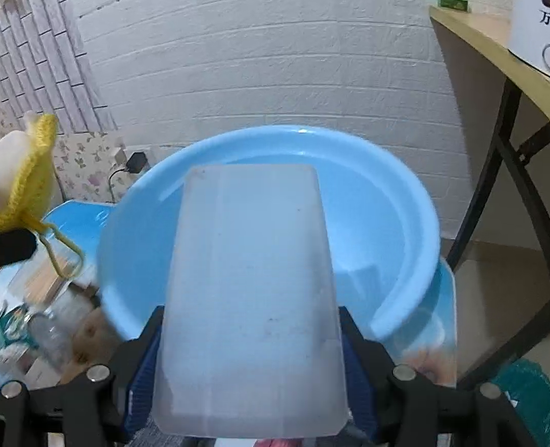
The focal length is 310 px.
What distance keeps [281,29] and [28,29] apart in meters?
0.84

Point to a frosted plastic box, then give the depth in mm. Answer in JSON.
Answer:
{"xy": [250, 294], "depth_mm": 106}

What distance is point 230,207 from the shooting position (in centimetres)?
12.8

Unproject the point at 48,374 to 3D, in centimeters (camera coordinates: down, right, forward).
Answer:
(13.4, -19.9, 19.9)

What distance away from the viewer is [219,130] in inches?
31.98

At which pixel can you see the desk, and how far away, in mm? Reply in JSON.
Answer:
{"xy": [434, 345], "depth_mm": 224}

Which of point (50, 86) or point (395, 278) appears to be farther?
point (50, 86)

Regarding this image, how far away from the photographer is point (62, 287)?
1.003 ft

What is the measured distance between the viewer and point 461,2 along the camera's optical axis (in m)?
0.39

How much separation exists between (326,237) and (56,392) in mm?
108

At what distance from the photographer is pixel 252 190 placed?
5.26 inches

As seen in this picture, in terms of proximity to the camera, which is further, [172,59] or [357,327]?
[172,59]

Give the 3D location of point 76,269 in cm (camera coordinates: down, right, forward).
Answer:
(5.5, -23.8, 31.9)

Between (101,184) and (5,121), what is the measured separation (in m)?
0.61

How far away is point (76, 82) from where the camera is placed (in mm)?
775

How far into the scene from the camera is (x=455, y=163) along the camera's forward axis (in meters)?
0.70

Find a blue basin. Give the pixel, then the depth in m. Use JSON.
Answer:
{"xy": [388, 212], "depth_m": 0.252}

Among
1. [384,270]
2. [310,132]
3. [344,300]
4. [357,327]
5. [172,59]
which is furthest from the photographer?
[172,59]

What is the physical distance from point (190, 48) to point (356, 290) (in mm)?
676

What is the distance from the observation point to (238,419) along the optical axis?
82 millimetres
